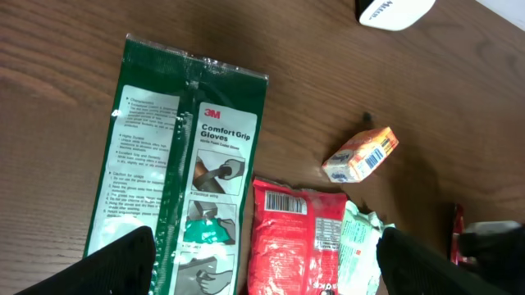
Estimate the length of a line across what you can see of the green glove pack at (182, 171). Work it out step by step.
Real size ≈ 13.4 cm
Edge pixels: (104, 157), (248, 184)
Size in the image = √((248 - 104)² + (184 - 157)²) = 147 px
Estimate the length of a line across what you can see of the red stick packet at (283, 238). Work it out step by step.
Real size ≈ 9.0 cm
Edge pixels: (253, 236), (338, 242)
Size in the image = √((338 - 253)² + (242 - 236)²) = 85 px
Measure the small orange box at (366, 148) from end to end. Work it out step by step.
Real size ≈ 8.6 cm
Edge pixels: (333, 181), (389, 128)
Size in the image = √((389 - 333)² + (181 - 128)²) = 77 px
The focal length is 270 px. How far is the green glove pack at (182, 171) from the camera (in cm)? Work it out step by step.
Depth = focal length × real size / size in the image = 270 × 13.4 / 147 = 24.6 cm
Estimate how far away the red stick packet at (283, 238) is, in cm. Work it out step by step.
Depth = focal length × real size / size in the image = 270 × 9.0 / 85 = 28.6 cm
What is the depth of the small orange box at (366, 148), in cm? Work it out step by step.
Depth = focal length × real size / size in the image = 270 × 8.6 / 77 = 30.2 cm
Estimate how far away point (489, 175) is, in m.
0.44
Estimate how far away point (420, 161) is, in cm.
38.2
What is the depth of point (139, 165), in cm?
23.7
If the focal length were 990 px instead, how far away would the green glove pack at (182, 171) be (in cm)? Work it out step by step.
Depth = focal length × real size / size in the image = 990 × 13.4 / 147 = 90.2 cm
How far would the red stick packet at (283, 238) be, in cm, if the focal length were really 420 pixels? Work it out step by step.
Depth = focal length × real size / size in the image = 420 × 9.0 / 85 = 44.5 cm
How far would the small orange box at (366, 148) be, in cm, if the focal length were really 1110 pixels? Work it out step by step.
Depth = focal length × real size / size in the image = 1110 × 8.6 / 77 = 124.0 cm
